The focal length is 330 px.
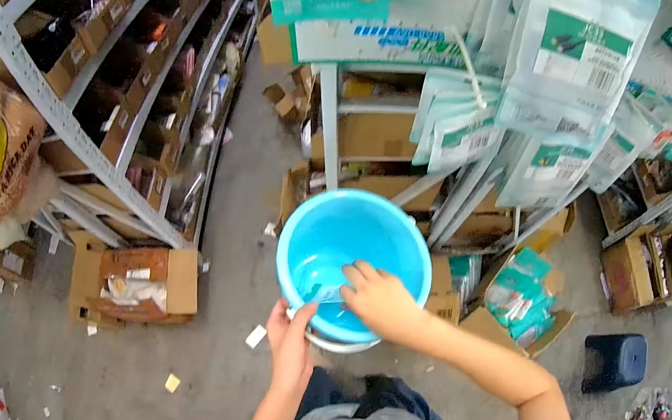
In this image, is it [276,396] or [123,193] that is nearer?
[276,396]

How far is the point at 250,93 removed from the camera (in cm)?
198.7

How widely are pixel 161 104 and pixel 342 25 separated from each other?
3.404 ft

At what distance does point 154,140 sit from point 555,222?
1.761 meters

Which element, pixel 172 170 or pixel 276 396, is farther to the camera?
pixel 172 170

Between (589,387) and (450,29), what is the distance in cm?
187.7

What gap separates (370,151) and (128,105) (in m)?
0.772

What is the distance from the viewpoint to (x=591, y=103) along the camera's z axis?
28.3cm

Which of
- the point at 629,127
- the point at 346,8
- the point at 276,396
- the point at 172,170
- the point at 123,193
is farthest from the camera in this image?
the point at 172,170

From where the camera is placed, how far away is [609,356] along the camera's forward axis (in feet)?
3.749

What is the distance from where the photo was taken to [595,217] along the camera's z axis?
1.610 meters

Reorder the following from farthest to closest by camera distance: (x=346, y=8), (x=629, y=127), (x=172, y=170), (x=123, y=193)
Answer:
(x=172, y=170) > (x=123, y=193) > (x=629, y=127) > (x=346, y=8)

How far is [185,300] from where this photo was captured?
1174 mm

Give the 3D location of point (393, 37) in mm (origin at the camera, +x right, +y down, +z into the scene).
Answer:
(82, -251, 425)

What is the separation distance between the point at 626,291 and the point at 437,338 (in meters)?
1.850

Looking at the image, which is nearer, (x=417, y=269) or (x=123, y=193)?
(x=417, y=269)

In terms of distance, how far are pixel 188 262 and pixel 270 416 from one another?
1.042 metres

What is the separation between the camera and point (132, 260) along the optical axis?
51.82 inches

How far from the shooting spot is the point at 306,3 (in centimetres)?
27.8

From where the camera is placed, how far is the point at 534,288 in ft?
4.027

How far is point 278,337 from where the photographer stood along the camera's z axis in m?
0.375

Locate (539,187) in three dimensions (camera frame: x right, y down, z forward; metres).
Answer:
(0.346, -0.038, 0.482)

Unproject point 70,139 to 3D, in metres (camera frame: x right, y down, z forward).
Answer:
(-0.653, -0.172, 0.595)
